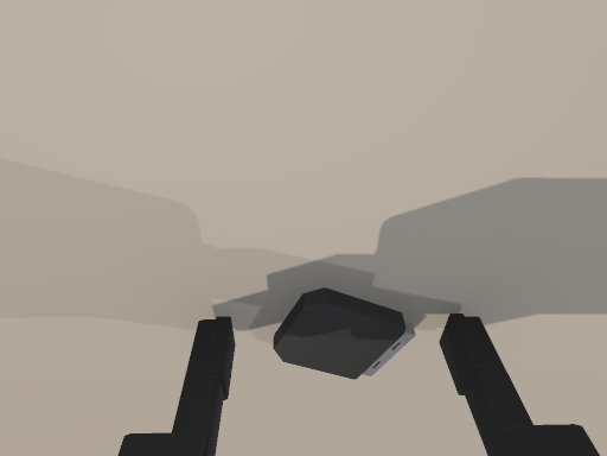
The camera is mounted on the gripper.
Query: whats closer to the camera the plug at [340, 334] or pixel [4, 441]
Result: The plug at [340, 334] sits closer.
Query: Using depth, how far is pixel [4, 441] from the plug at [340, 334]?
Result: ~203 mm
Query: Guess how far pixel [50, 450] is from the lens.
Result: Approximately 211 mm.
